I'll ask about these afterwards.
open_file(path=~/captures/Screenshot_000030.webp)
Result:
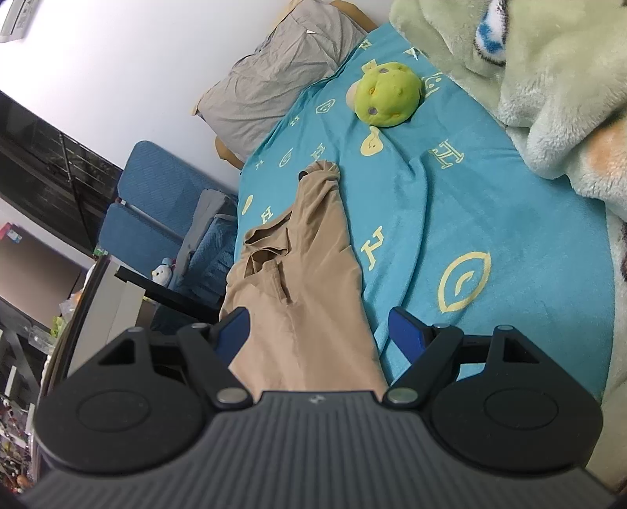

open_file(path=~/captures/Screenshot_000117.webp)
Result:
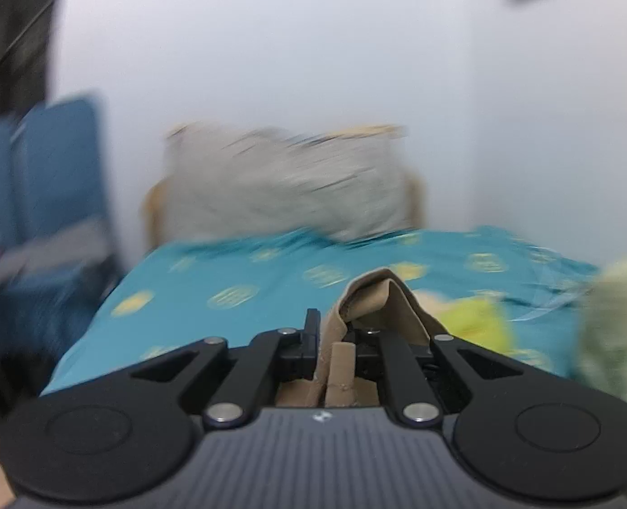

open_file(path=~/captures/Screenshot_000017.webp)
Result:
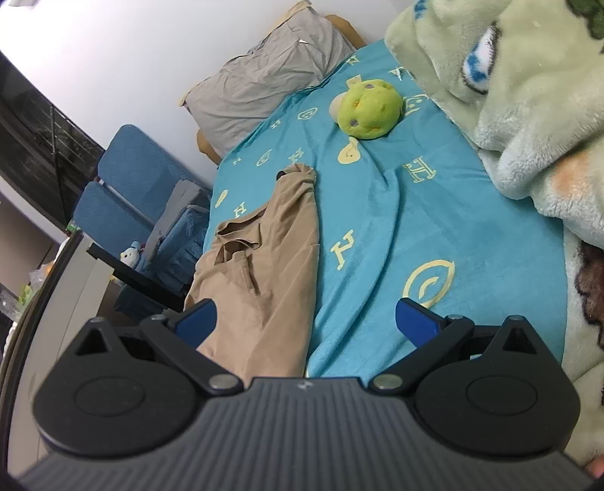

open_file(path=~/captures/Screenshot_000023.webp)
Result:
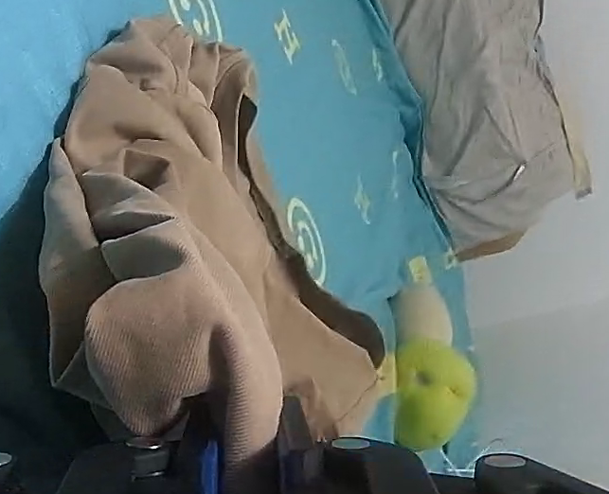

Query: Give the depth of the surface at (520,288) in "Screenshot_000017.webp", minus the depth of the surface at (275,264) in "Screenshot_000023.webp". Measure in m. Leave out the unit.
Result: -0.250
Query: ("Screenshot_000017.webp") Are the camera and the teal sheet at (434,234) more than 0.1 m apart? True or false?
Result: True.
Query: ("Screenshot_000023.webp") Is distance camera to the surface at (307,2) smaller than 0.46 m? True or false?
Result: False.
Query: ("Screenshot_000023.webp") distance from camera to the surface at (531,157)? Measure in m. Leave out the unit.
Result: 1.218
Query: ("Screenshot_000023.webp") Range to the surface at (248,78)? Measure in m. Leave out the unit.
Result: 0.425
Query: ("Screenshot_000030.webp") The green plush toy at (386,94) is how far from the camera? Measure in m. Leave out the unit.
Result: 0.444
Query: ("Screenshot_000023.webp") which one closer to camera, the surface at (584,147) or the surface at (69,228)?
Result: surface at (69,228)
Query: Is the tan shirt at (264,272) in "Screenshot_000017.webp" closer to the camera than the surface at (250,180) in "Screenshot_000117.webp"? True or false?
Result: True.
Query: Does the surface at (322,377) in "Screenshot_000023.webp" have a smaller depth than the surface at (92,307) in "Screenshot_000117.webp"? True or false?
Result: True.
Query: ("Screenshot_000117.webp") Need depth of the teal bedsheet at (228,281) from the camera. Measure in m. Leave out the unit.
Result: 0.634
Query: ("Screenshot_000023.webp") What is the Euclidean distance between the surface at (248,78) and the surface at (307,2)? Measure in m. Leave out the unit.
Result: 0.399
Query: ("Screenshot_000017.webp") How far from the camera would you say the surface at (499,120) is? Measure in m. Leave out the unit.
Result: 0.177
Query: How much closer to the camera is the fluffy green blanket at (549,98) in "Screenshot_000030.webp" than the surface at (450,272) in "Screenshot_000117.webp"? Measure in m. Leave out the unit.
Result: 0.508
